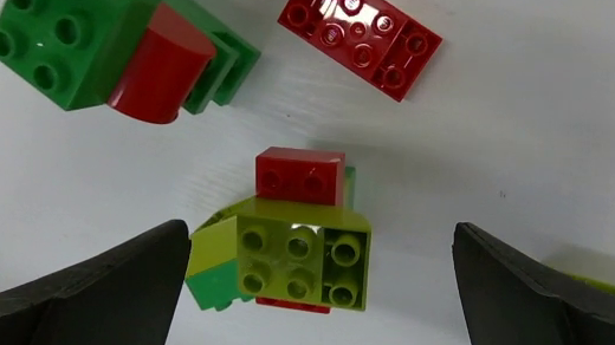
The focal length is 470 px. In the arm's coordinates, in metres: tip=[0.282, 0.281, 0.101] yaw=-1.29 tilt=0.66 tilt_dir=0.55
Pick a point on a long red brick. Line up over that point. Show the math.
Long red brick: at (358, 26)
Where the gripper would land: (327, 220)
Gap right in the image ~ 0.002 m
Gap up in the image ~ 0.067 m
Image right, in the arm's axes = (cos(yaw), sin(yaw)) = (cos(-1.29), sin(-1.29)) = (0.277, -0.961)
Image up, in the arm's axes = (-sin(yaw), cos(yaw)) = (0.961, 0.277)
Move = gap right * image right + gap up * image up = 0.002 * (0.277, -0.961) + 0.067 * (0.961, 0.277) = (0.065, 0.017) m
Target = tip + move = (0.282, 0.281) + (0.065, 0.017) = (0.347, 0.298) m
Length of the move = sqrt(0.065**2 + 0.017**2) = 0.067 m
Lined up before the move (within 0.02 m)? 0.067 >= 0.02, so no
